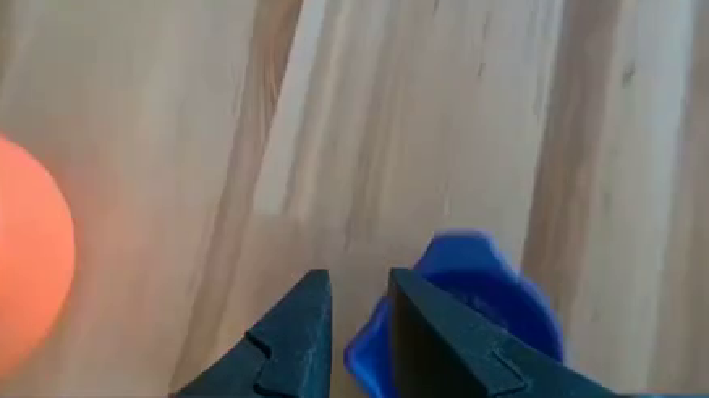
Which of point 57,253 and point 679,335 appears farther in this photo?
point 679,335

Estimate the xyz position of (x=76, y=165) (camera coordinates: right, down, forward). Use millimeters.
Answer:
(-92, -11, 166)

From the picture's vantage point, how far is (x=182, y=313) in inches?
6.32

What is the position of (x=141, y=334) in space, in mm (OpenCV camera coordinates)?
(-67, 42, 159)

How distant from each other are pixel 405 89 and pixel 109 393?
0.445 feet

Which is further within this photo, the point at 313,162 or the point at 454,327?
the point at 313,162

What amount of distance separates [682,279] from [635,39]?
0.081 m

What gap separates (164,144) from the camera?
0.169 meters

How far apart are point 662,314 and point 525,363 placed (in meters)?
0.128

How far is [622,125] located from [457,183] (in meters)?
0.059

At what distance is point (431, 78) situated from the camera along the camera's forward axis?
179 millimetres

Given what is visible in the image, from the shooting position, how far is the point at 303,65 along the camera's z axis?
0.581ft

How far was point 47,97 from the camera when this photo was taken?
16.9 centimetres

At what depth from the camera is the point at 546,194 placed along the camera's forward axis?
0.573ft

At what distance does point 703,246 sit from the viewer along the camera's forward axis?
0.575ft

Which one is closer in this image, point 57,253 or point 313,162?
point 57,253

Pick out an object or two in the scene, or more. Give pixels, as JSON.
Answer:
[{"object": "loose cup", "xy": [475, 304]}]

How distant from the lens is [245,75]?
17.5 cm
